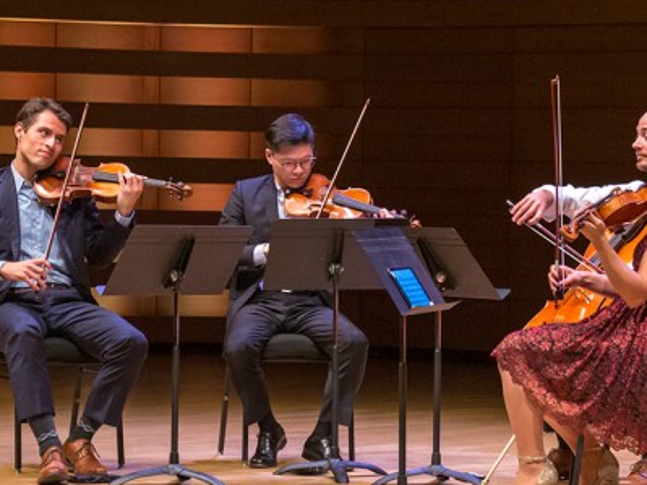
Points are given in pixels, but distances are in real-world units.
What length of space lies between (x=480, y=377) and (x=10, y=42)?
327 cm

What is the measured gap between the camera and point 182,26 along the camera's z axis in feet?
61.9

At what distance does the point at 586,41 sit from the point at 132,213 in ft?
23.5

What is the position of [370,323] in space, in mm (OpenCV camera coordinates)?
(256, 441, 19187)

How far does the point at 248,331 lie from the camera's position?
11.5 meters

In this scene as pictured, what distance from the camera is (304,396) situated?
15.4 m

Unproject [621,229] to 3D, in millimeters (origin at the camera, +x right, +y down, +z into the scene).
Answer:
(835, -36, 9881)

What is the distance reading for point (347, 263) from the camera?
1051 centimetres

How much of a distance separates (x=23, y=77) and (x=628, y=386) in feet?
33.7

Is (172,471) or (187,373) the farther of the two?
(187,373)

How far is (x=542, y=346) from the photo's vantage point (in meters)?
8.83

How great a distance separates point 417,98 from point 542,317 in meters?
8.81

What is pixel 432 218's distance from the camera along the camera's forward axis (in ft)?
61.5

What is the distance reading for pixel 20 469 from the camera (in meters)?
11.0

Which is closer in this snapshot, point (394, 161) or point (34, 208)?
point (34, 208)

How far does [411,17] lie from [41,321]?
7.88m

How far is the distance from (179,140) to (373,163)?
1.05 m

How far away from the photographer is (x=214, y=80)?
19002 millimetres

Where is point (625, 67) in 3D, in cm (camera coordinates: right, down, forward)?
(152, -89, 1784)

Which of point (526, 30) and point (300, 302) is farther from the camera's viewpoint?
point (526, 30)

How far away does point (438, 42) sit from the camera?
61.0 ft
